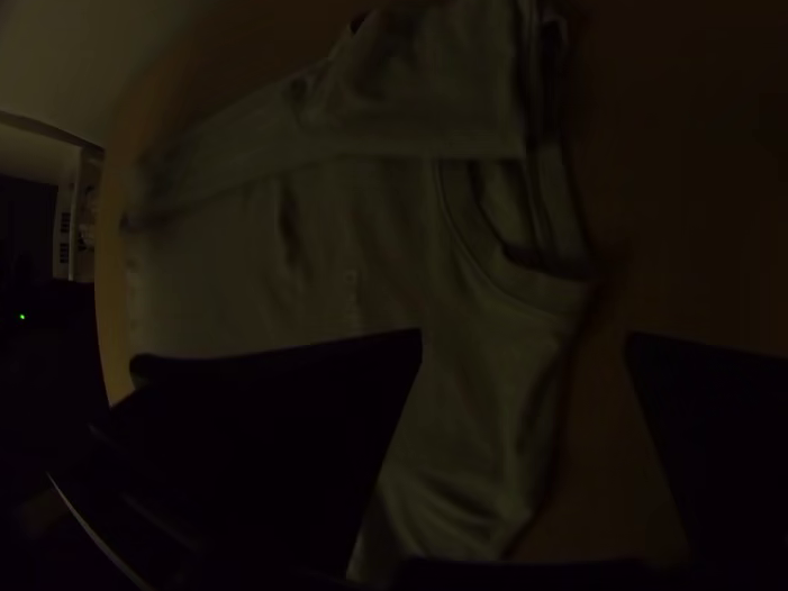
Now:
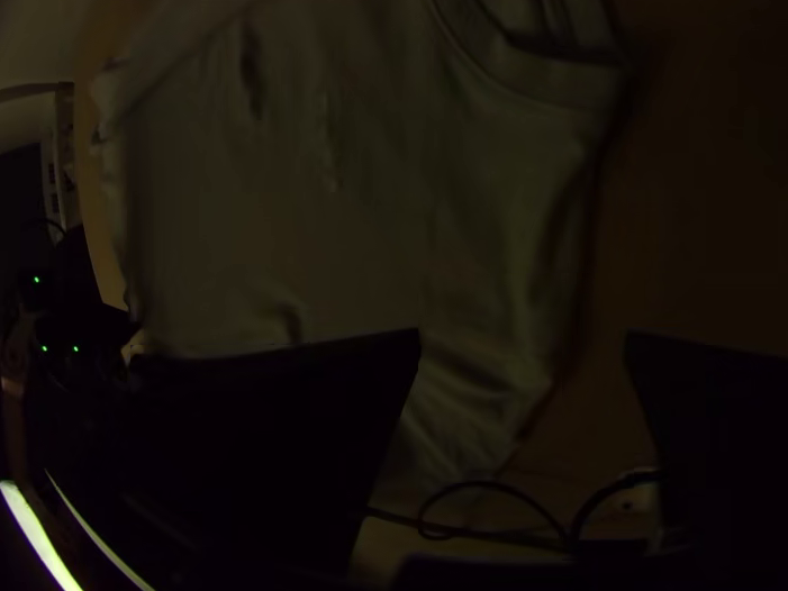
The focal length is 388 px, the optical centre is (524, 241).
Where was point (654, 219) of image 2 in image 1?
[615, 392]
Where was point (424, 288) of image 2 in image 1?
[429, 435]
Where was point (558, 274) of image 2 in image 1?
[538, 432]
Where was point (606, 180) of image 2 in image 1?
[577, 363]
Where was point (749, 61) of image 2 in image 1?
[696, 261]
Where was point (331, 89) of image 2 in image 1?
[360, 266]
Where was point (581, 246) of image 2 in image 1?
[557, 412]
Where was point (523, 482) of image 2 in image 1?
out of view
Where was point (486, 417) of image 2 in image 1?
[475, 538]
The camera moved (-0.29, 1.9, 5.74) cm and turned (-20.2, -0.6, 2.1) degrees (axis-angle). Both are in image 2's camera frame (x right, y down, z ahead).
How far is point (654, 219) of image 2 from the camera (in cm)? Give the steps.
In image 1: (615, 392)
Lens distortion: too large to triangulate
Estimated depth ≈ 17.6 cm
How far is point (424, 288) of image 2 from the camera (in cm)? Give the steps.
In image 1: (429, 435)
Lens distortion: too large to triangulate
Estimated depth ≈ 21.1 cm
